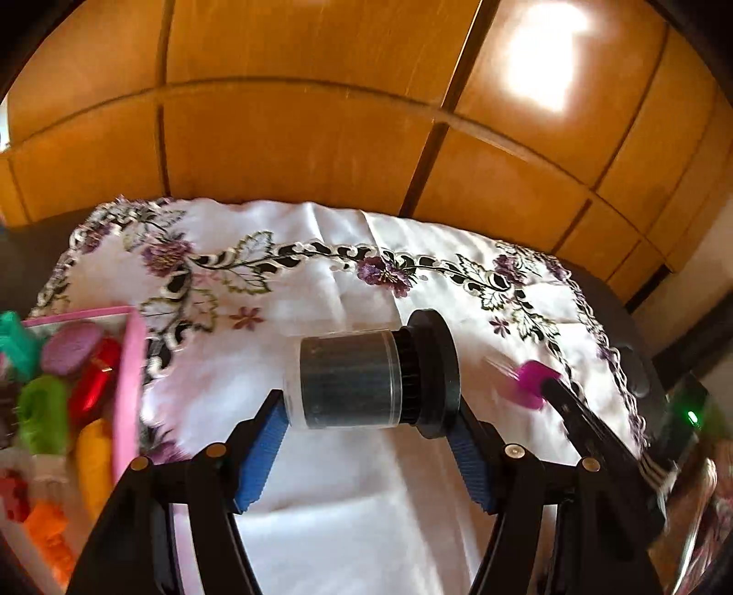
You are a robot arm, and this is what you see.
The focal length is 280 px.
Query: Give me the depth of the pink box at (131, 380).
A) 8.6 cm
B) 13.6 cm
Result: B) 13.6 cm
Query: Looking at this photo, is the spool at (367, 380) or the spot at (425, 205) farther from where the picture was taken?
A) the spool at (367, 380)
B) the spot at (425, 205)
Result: B) the spot at (425, 205)
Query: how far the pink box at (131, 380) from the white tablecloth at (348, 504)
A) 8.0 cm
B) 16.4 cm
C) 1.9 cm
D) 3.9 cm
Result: B) 16.4 cm
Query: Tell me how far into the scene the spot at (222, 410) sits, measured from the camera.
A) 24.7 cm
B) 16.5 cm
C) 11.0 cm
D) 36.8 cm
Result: B) 16.5 cm
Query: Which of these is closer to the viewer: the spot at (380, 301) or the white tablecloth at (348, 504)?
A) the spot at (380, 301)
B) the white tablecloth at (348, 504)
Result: B) the white tablecloth at (348, 504)
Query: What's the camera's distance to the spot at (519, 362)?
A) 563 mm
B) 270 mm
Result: B) 270 mm
